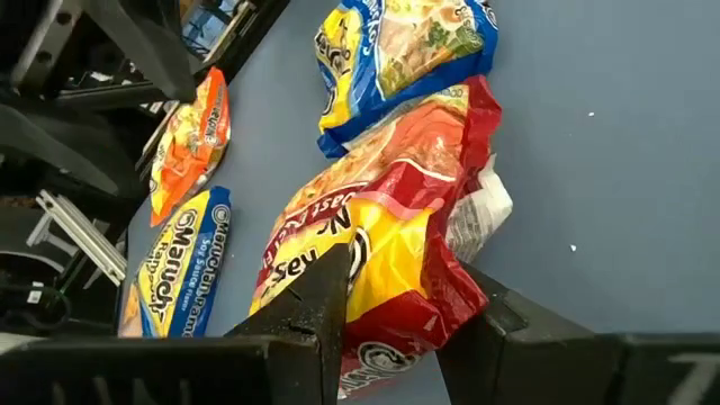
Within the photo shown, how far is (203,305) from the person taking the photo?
262 millimetres

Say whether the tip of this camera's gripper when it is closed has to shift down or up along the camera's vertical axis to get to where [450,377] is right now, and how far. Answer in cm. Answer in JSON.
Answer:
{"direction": "down", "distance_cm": 2.2}

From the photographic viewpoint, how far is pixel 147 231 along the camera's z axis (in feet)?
1.439

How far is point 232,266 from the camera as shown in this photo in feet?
0.887

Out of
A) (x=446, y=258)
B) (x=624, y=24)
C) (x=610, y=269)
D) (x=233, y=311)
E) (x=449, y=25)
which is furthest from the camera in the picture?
(x=233, y=311)

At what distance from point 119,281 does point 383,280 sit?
0.471 metres

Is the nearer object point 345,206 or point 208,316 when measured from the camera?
point 345,206

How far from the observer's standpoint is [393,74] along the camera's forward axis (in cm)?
18.4

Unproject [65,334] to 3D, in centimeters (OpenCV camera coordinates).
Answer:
(-41.7, 19.4, 51.8)

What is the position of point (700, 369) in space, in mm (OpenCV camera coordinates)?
(33, 16, 35)

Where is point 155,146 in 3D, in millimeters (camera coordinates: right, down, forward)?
(-282, -73, 509)

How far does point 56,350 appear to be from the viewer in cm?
3.4

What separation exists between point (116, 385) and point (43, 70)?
0.189 m

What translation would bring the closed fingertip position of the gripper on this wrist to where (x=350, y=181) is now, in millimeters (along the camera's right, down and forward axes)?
(-13, -24, 15)

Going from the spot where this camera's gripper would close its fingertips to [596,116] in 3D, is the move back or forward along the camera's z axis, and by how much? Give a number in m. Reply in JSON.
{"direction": "forward", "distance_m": 0.025}

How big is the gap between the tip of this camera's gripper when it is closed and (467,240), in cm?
2.3

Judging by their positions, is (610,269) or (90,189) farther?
(90,189)

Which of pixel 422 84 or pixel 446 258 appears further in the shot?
pixel 422 84

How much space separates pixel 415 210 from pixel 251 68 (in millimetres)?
378

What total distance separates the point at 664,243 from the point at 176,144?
361mm

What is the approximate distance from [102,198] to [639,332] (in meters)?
0.562

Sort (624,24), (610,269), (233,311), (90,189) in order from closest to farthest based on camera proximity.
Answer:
(610,269)
(624,24)
(233,311)
(90,189)

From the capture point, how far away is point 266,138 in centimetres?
31.6

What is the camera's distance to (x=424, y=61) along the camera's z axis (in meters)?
0.175

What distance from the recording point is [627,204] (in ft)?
0.382

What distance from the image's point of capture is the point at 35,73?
6.33 inches

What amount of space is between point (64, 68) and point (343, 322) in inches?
7.19
